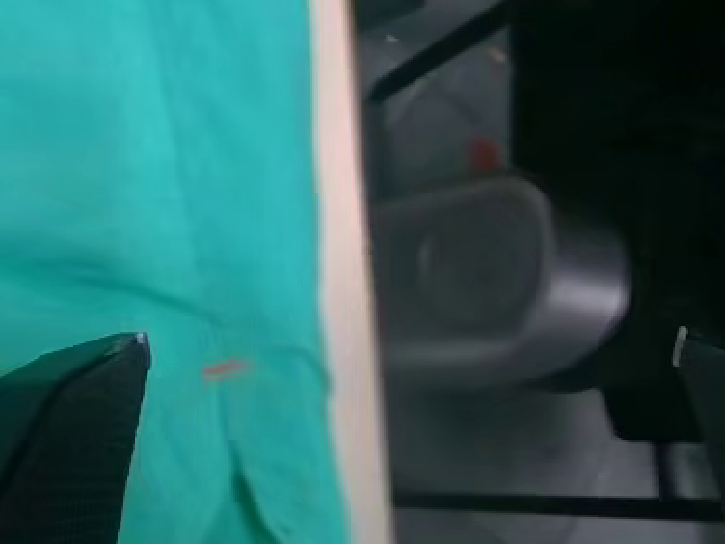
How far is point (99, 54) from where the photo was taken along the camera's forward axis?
0.158 metres

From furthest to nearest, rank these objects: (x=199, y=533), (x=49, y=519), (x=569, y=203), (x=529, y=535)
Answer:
(x=529, y=535) → (x=569, y=203) → (x=199, y=533) → (x=49, y=519)

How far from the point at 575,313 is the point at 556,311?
0.011 metres

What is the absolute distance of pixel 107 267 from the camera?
149mm

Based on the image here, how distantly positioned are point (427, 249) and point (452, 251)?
0.043 ft

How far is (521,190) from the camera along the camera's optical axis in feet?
1.174

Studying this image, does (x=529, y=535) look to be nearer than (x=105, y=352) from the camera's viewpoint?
No

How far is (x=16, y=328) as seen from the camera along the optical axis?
0.142 metres

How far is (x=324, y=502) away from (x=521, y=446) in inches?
31.03

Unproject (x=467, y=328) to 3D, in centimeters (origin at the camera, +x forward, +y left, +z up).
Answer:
(36.3, -5.0, -2.7)

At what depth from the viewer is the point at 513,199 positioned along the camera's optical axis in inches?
14.12

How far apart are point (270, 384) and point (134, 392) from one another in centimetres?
5.9

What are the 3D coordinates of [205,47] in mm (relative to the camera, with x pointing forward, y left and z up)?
(165, 34, 49)

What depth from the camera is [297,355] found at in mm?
157

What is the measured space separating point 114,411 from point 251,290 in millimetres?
69

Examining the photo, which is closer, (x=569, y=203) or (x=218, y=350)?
(x=218, y=350)

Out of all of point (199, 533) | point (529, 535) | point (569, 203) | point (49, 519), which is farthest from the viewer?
point (529, 535)

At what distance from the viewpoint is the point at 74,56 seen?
15.6cm

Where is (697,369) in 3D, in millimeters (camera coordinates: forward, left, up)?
(103, -45, -13)

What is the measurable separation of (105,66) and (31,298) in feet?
0.166

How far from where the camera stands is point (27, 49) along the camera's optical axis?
0.154 m

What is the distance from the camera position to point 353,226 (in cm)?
16.9

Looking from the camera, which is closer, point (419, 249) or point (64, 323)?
point (64, 323)
